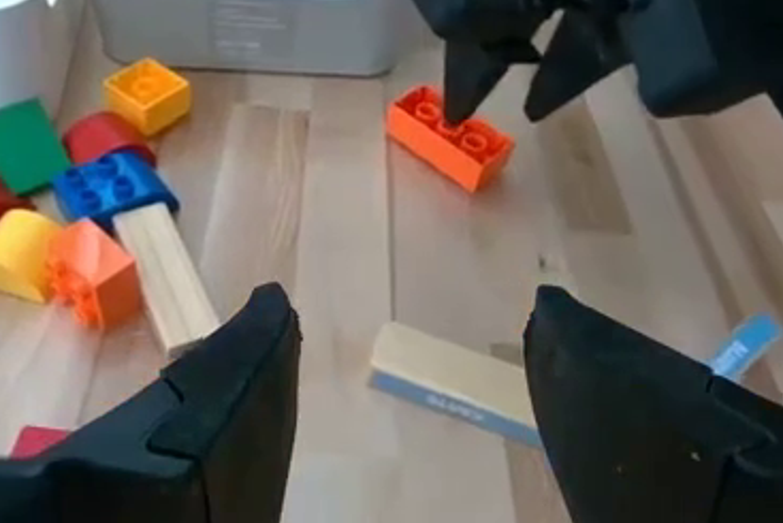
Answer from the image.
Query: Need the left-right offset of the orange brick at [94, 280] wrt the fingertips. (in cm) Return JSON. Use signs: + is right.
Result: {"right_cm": -10.7}
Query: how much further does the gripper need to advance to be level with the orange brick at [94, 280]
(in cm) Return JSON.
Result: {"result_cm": 14.2}
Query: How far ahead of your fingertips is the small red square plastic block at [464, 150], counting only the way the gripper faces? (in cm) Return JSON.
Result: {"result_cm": 25.8}
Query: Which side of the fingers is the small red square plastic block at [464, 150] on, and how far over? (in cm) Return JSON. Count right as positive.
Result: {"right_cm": 5.1}
